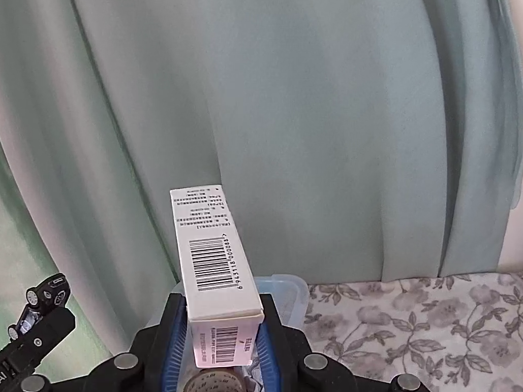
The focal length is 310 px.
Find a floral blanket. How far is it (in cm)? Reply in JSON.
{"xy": [463, 332], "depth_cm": 34.6}
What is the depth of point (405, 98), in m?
0.297
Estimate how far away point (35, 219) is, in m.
0.359
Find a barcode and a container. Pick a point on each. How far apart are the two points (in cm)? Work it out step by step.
Barcode: at (209, 257), depth ≈ 12.7 cm
Container: at (287, 289), depth ≈ 39.7 cm
Difference in the image plane ≈ 12.4 cm
Depth difference = 39.7 − 12.7 = 27.0 cm
Straight-line distance = √(difference in the image plane² + depth difference²) = √(12.4² + 27.0²) = 29.7 cm
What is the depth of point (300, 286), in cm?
37.5
